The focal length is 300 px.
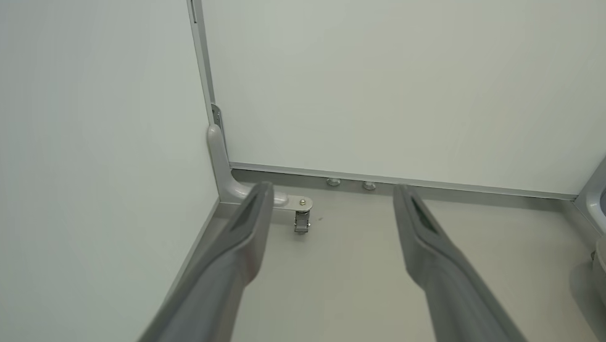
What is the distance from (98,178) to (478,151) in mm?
728

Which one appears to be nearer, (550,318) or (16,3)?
(16,3)

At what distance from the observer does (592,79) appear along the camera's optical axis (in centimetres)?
55.7

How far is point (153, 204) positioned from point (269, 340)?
29.8cm

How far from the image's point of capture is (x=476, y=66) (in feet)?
1.882

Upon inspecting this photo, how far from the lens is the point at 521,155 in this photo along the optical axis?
0.677 metres

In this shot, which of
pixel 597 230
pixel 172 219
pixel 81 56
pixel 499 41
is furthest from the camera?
pixel 597 230

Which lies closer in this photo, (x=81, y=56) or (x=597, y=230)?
(x=81, y=56)

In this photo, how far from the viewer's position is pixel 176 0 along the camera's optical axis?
0.432 meters

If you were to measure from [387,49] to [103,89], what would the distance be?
1.559 feet

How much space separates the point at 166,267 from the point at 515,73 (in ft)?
2.410

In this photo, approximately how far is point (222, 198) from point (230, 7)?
14.81 inches

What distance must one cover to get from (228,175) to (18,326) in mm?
427

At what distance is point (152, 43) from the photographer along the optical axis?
39.0 cm

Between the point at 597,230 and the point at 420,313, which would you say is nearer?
the point at 420,313

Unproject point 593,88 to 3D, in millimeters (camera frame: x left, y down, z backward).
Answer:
(-605, -173, -568)

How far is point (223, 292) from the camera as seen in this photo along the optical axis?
70 mm

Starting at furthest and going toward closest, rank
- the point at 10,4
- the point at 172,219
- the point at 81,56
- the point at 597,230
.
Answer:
1. the point at 597,230
2. the point at 172,219
3. the point at 81,56
4. the point at 10,4

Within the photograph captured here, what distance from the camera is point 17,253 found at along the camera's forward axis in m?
0.242

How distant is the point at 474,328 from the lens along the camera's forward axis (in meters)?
0.058

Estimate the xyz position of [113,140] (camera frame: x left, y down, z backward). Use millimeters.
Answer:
(207, -34, -342)

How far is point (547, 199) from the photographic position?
823 millimetres

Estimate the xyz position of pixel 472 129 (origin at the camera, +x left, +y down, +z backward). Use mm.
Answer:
(-385, -95, -654)
